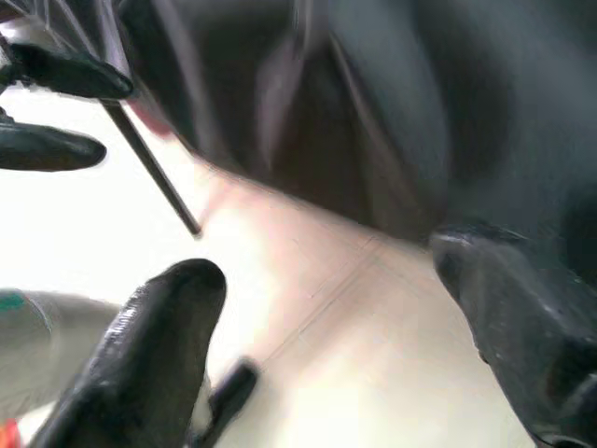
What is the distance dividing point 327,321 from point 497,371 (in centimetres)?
76.1

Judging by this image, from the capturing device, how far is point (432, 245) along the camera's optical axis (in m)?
0.10

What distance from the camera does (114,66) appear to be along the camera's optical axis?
238 millimetres

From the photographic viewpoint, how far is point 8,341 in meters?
0.27

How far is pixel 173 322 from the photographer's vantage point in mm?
72

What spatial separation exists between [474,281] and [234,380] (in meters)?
0.72

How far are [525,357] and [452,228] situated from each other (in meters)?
0.04

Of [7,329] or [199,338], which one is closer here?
[199,338]

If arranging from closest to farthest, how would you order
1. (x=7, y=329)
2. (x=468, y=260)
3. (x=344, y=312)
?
(x=468, y=260)
(x=7, y=329)
(x=344, y=312)

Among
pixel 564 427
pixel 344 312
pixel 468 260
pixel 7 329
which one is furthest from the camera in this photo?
pixel 344 312

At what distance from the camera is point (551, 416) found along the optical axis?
0.06 meters

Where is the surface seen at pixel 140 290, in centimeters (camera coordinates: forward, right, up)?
(8.0, -3.3, -1.5)

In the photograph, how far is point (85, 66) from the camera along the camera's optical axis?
230mm

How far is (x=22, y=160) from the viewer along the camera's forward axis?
178 mm

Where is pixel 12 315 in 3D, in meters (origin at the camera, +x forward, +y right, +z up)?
(0.282, -0.215, -0.072)

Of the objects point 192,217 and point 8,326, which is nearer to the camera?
point 8,326

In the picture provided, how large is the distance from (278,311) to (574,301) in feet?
2.62

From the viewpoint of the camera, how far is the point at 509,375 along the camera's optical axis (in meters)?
0.07

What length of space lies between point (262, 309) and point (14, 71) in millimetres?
685

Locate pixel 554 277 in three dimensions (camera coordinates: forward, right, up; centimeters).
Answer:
(6.6, 4.5, -1.0)

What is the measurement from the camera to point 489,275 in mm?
78

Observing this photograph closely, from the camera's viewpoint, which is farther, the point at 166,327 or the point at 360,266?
the point at 360,266

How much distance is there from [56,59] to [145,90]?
0.170 ft
